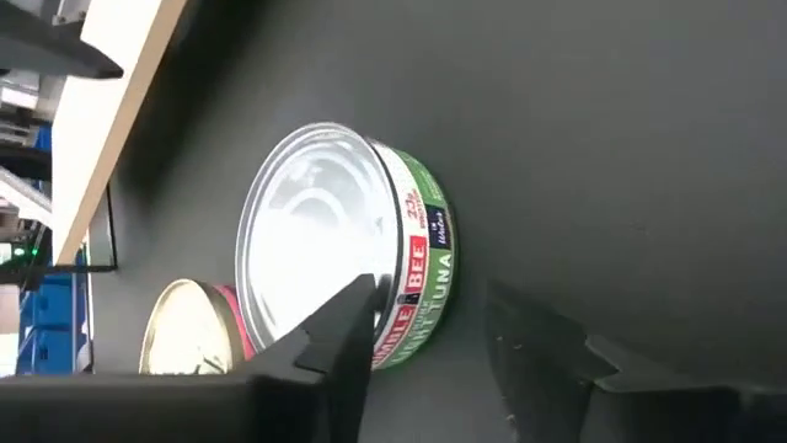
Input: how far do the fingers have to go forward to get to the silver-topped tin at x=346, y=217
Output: 0.6 in
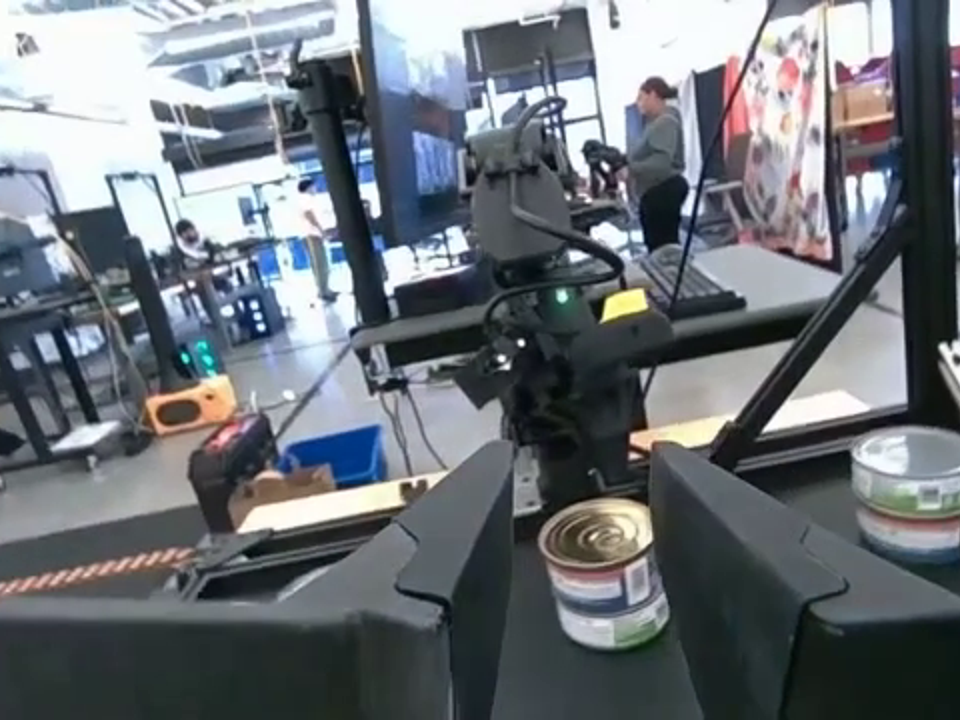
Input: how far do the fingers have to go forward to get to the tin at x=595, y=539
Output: 11.7 in
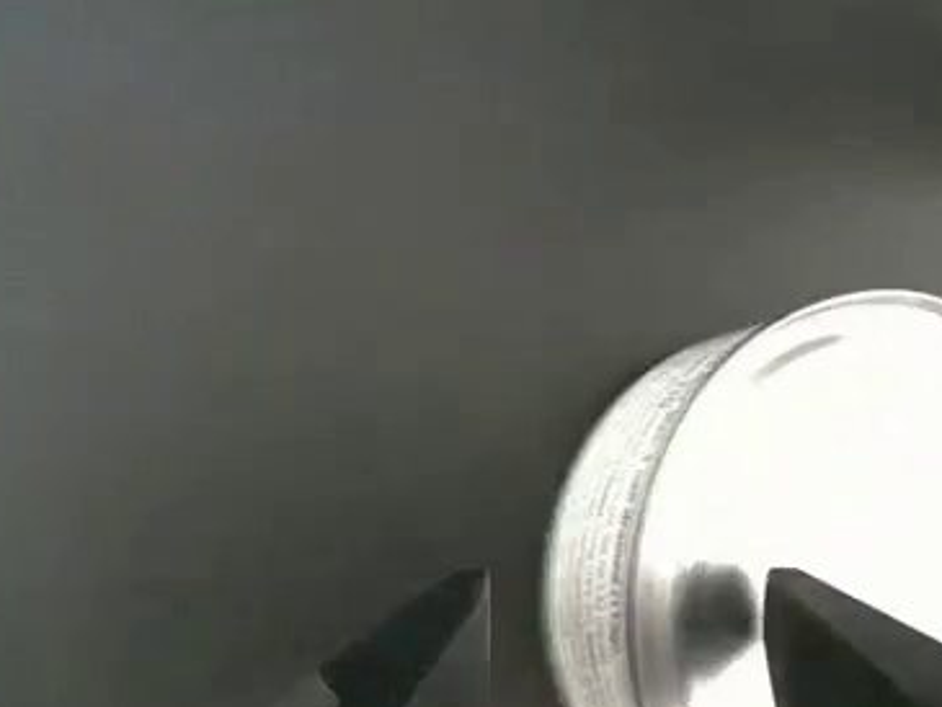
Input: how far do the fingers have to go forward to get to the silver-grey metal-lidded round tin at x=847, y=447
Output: 0.7 in
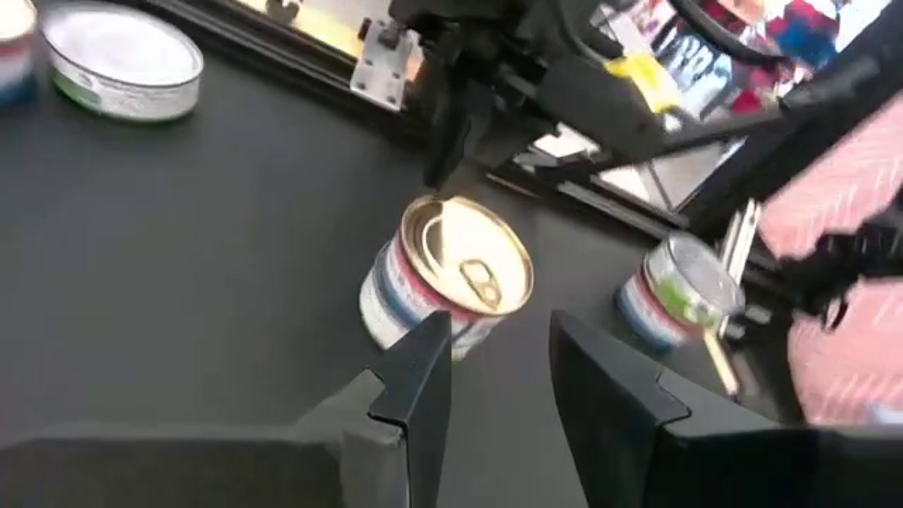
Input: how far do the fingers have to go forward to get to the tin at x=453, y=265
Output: 5.6 in
